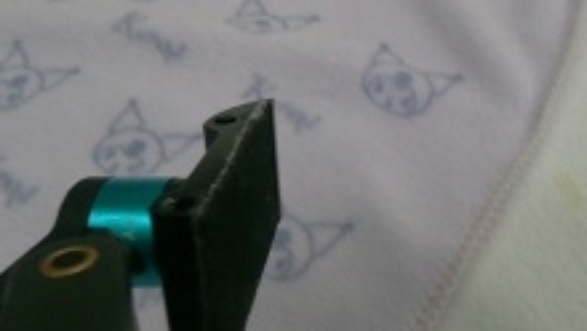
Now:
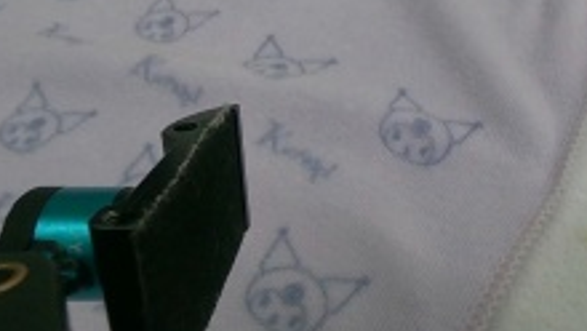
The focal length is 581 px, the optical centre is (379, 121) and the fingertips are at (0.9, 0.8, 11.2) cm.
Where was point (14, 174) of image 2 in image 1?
out of view
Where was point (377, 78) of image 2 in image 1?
[359, 34]
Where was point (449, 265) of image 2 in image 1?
[431, 209]
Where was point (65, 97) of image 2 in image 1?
[46, 55]
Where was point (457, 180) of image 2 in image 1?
[438, 129]
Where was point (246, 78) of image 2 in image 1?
[229, 35]
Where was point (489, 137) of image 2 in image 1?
[469, 88]
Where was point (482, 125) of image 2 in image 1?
[462, 77]
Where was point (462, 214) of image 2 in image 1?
[444, 161]
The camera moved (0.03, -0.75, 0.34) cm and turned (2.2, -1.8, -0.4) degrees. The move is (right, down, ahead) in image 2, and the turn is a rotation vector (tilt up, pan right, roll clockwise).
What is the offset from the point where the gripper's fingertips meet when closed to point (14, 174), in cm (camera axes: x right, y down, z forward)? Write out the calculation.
Same point in image 1: out of view, so can't triangulate
Depth by eye ≈ 17.4 cm
Right of the camera = (x - centre x) * depth / focal length = (14 - 379) * 17.4 / 581 = -10.9 cm
Down from the camera = (y - centre y) * depth / focal length = (174 - 121) * 17.4 / 581 = 1.6 cm
Offset = (right, down, depth) - fingertips = (-10.9, 1.6, 17.4) - (0.9, 0.8, 11.2) = (-11.8, 0.8, 6.2) cm
Between the fingers? no
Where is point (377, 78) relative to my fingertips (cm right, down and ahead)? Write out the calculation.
Same point in image 1: (359, 34)
Lens distortion: small
With the camera's turn undone = (359, 34) rotated by (-2.2, 1.8, 0.4) degrees = (378, 57)
Disparity in y = 57 - 78 = -21 px
Pixels from centre = 57 - 121 = -64 px
Depth = (focal length * move down - pixels from centre * move ahead) / disparity = (581 * (-0.75) - (-64) * 0.34) / (-21) = (-435.75 - (-21.76)) / (-21) = -413.99 / (-21) = 19.7 cm
Right of the camera = (x - centre x) * depth / focal length = (377 - 379) * 19.7 / 581 = -0.1 cm
Down from the camera = (y - centre y) * depth / focal length = (78 - 121) * 19.7 / 581 = -1.5 cm
Offset = (right, down, depth) - fingertips = (-0.1, -1.5, 19.7) - (0.9, 0.8, 11.2) = (-1.0, -2.3, 8.5) cm
Between the fingers? no
